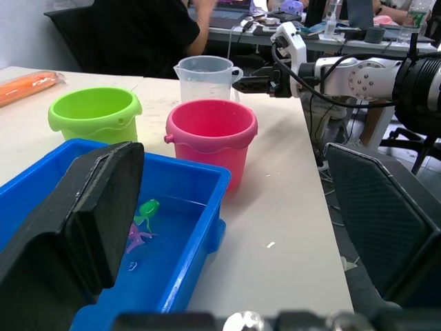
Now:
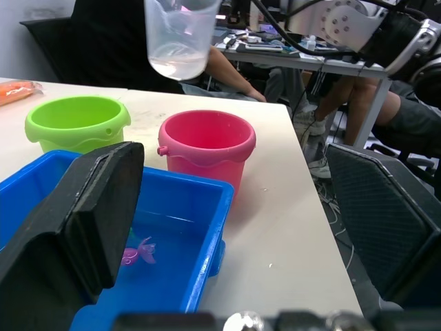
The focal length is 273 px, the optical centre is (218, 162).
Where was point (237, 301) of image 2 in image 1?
[233, 277]
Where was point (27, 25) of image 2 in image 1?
[50, 15]
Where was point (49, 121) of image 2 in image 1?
[68, 111]
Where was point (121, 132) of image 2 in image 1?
[133, 121]
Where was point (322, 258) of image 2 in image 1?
[317, 240]
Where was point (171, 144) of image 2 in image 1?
[177, 132]
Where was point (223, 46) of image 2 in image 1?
[240, 29]
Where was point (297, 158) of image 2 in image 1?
[304, 146]
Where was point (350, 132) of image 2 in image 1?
[372, 116]
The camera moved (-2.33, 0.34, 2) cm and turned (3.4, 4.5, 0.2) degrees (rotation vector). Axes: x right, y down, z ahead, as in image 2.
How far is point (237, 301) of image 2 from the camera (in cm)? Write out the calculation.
Same point in image 1: (233, 277)
Lens distortion: small
Corrected for the turn = (233, 277) rotated by (-3.4, -4.5, -0.2) degrees = (212, 296)
Disparity in x = 212 - 237 = -25 px
Pixels from centre = 212 - 218 = -6 px
Depth = (focal length × move right - pixels from centre × move ahead) / disparity = (273 × (-2.33) - (-6) × 2) / (-25) = (-636.09 - (-12)) / (-25) = -624.09 / (-25) = 25.0 cm
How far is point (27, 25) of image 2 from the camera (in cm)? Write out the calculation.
Same point in image 1: (50, 15)
Lens distortion: small
Corrected for the turn = (50, 15) rotated by (-3.4, -4.5, -0.2) degrees = (24, 29)
Disparity in y = 29 - 25 = 4 px, too small to triangulate
Estimated depth ≈ 78.0 cm
